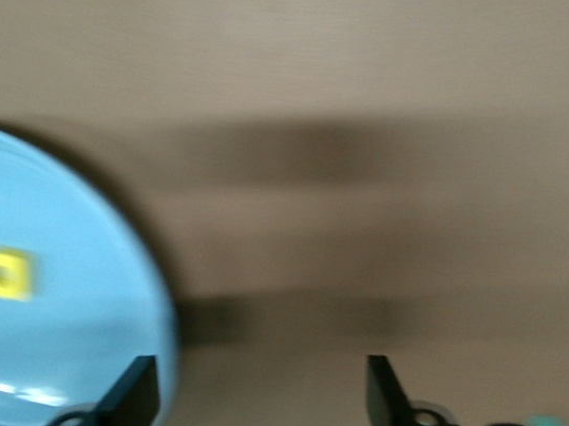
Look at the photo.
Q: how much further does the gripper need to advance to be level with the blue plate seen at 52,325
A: Still 4.7 cm.
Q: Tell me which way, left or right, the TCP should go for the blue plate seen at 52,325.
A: Looks like left.
